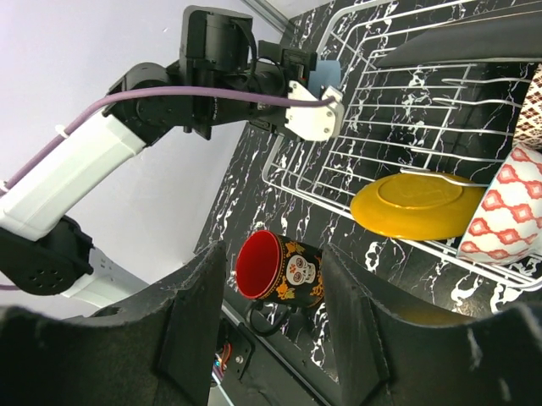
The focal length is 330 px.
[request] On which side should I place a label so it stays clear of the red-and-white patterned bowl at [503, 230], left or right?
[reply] Left
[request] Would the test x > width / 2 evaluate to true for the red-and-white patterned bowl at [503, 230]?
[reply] Yes
